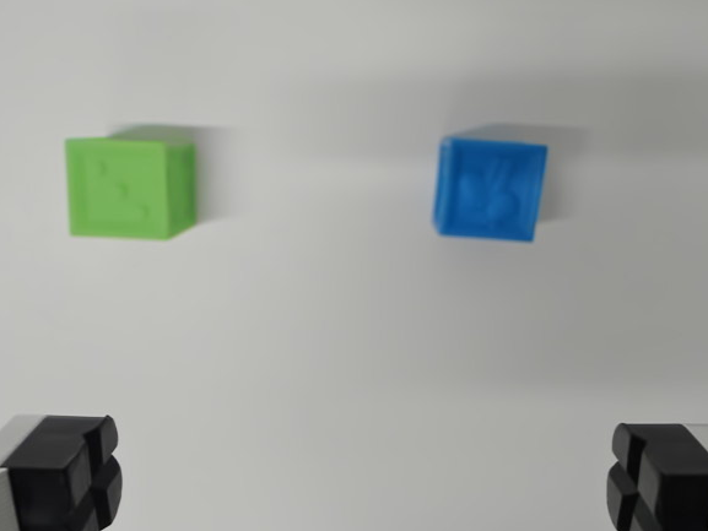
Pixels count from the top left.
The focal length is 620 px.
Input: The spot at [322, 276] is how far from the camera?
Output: 41.1 cm
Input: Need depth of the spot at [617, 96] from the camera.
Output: 38.2 cm
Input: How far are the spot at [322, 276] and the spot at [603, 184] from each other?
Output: 19.0 cm
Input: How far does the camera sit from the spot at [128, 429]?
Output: 43.7 cm
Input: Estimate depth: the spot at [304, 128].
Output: 39.2 cm
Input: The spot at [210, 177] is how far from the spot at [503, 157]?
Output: 18.3 cm
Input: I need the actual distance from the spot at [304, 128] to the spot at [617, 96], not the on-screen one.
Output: 19.5 cm
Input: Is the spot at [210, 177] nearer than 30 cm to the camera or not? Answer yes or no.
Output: no
